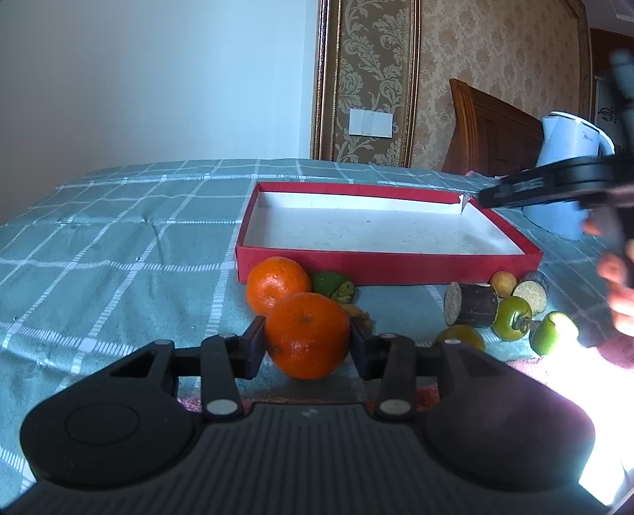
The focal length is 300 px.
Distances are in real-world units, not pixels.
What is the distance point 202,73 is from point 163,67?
0.422 ft

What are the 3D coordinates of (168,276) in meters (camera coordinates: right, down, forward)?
(-0.122, 0.023, 0.237)

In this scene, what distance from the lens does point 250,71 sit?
78.5cm

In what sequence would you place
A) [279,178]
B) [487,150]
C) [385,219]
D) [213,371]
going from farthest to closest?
1. [487,150]
2. [279,178]
3. [385,219]
4. [213,371]

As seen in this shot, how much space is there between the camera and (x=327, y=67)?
77.2cm

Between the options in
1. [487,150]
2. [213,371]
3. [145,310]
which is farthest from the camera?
[487,150]

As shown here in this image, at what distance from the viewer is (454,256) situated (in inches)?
8.99

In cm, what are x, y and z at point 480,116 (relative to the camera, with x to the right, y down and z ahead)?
(74.4, -57.9, 102.2)

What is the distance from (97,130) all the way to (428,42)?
4.049 feet

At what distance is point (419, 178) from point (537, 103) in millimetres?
1572

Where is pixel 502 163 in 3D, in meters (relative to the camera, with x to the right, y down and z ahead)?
(0.933, -0.418, 1.154)

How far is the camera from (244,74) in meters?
0.78

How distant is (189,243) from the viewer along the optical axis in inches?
11.45

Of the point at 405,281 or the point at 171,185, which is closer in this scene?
the point at 405,281

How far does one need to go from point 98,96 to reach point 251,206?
78.5 cm

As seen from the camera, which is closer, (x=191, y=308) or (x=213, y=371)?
(x=213, y=371)

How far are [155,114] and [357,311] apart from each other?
2.892ft

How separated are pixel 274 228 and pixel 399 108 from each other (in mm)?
849

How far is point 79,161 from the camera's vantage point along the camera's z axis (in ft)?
2.31

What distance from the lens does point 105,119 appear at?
2.248ft

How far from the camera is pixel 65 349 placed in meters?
0.14

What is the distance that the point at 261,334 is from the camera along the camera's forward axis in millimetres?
125

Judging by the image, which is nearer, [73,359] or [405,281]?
[73,359]
